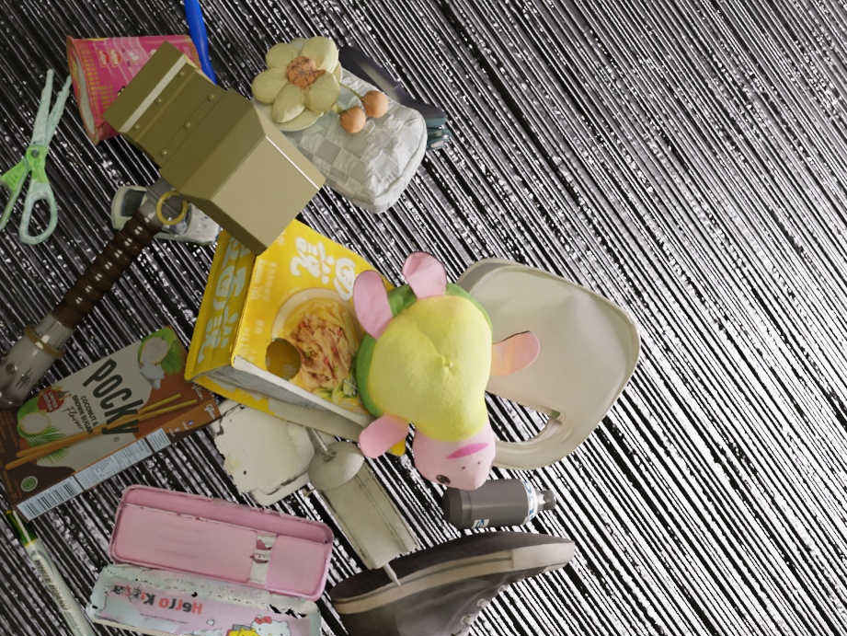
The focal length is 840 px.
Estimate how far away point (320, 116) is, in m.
0.737
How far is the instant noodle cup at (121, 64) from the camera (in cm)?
78.5
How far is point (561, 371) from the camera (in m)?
0.789
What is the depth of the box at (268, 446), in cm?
78.1
